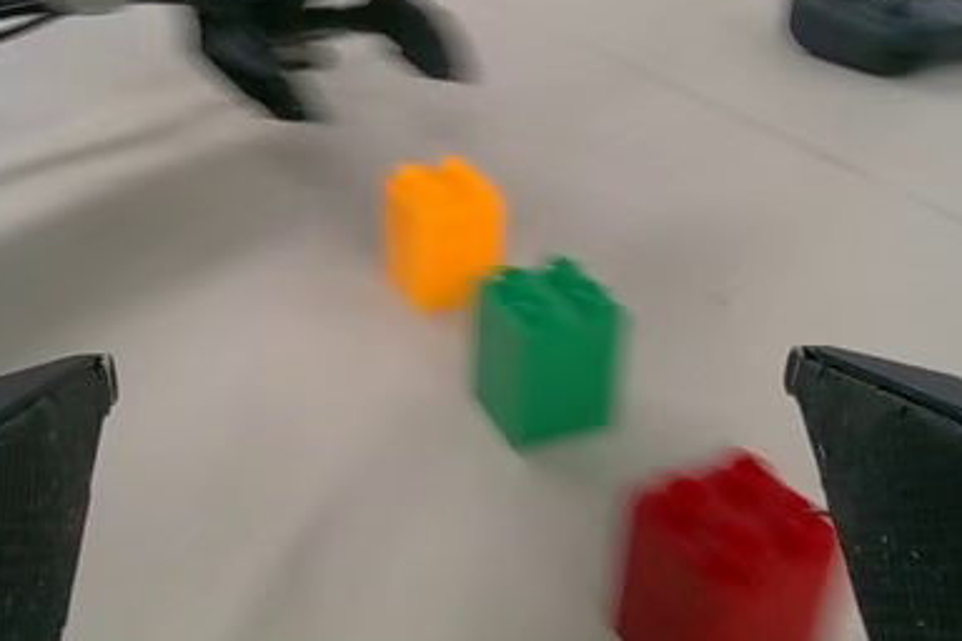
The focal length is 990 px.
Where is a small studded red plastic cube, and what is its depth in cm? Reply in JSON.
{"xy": [730, 554], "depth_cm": 17.5}
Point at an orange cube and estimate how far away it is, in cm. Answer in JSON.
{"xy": [444, 211], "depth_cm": 31.1}
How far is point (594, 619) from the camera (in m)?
0.21
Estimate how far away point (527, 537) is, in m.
0.24
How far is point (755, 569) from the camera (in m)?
0.17
